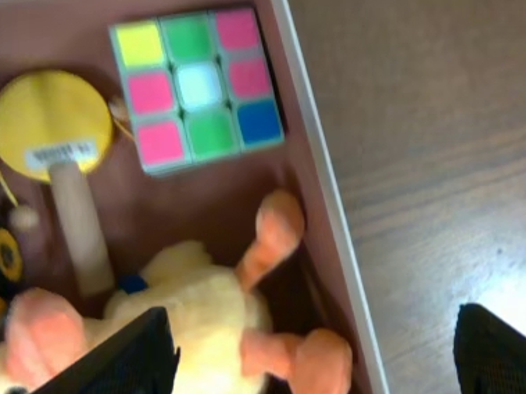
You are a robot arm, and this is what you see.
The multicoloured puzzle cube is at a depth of 6.9 inches.
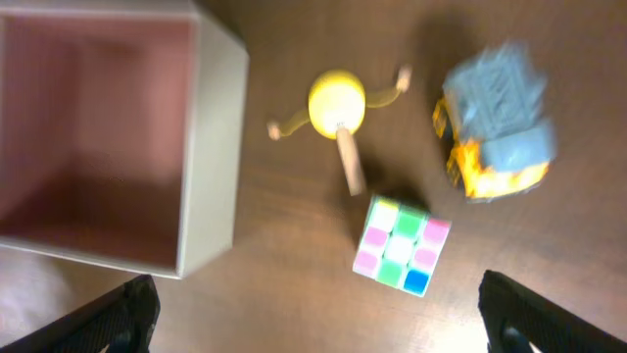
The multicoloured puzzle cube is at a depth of 9.3 inches.
